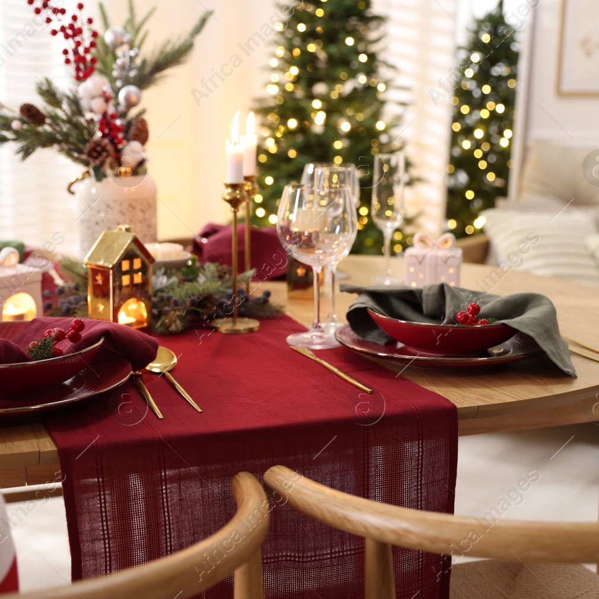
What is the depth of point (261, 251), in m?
1.816
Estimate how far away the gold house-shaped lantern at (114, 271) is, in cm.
131.3
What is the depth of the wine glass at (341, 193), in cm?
130.3
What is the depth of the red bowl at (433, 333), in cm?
113.6
